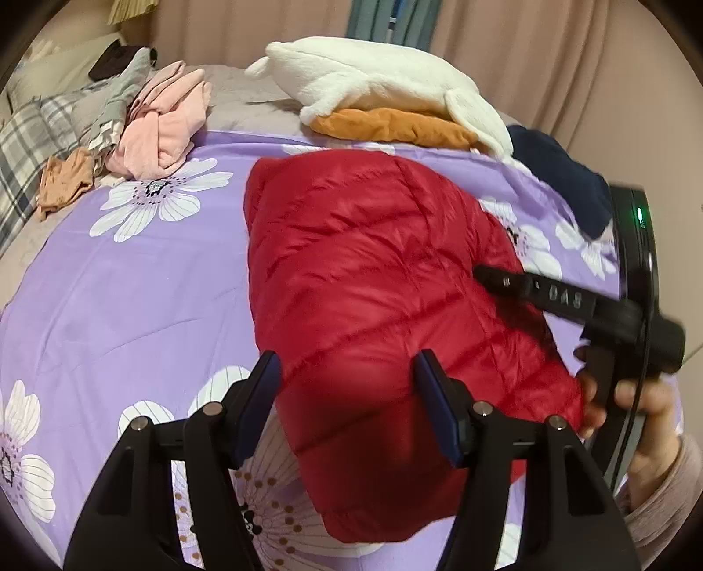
Can you tell how far the red quilted puffer jacket located at <374, 264> is from the camera in mm? No need to be exact. Tell me briefly.
Close to 136 millimetres.
The orange garment located at <396, 128> or the purple flowered bedsheet located at <132, 286>: which one is farther away from the camera? Tell me briefly.
The orange garment is more distant.
What distance separates the white fleece located at <378, 84> from the camera in mm? No need to be exact. Tell me briefly.
Roughly 376 millimetres from the viewpoint.
Which is nearer to the camera, would you say: the navy garment located at <563, 176> or the spot at pixel <251, 351>? Tell me briefly.
Should be the spot at pixel <251, 351>.
Work out how far the purple flowered bedsheet located at <132, 286> is from the navy garment located at <563, 176>. Report lengths in mm. No need to be exact. Tell me briefly.
Looks like 795 millimetres.
Camera distance of the spot at pixel <212, 264> in mm? No need to be exact. Tell me briefly.
267 millimetres or so.
Between the white fleece located at <378, 84> and the orange garment located at <396, 128>, what's the distance in mm? No need to be exact. Tell me briefly.
Somewhere around 92 millimetres.
